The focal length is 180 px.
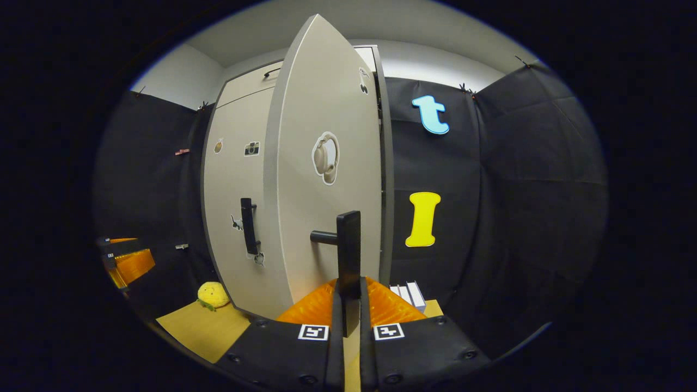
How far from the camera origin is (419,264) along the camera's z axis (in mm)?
848

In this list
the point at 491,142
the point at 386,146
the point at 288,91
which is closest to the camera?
the point at 288,91

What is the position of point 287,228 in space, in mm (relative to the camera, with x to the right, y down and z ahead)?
(-45, 23, 119)

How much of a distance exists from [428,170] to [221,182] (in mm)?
844

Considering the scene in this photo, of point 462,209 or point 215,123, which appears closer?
point 215,123

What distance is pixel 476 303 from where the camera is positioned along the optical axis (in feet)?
2.051

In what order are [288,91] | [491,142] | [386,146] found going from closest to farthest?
[288,91], [386,146], [491,142]

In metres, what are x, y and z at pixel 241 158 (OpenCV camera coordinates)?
(-0.260, -0.113, 0.351)

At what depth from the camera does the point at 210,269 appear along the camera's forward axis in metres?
0.724

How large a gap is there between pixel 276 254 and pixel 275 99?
139 millimetres

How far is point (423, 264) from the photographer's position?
846mm

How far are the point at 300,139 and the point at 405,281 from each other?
3.287 feet

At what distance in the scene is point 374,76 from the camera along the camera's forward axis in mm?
310

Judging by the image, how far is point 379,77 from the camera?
29.9cm

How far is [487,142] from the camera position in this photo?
0.686m

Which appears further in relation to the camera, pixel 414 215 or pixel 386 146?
pixel 414 215

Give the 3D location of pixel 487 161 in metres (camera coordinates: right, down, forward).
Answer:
(0.743, -0.239, 0.710)

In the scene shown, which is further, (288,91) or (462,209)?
(462,209)

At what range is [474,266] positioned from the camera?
741mm

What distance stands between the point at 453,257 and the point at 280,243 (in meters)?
1.016

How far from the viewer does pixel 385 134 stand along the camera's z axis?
31.0 centimetres

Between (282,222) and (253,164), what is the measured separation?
1.020 feet

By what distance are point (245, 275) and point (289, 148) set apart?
44.3cm
